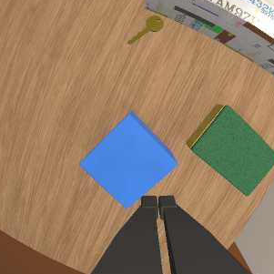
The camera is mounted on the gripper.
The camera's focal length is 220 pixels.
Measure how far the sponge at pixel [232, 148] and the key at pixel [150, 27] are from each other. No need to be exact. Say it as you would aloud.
seventeen centimetres
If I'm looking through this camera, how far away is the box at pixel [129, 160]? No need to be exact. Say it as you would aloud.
twenty-two centimetres
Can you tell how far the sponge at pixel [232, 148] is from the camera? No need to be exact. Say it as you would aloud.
twenty-three centimetres
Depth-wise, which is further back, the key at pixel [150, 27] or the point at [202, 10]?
the key at pixel [150, 27]
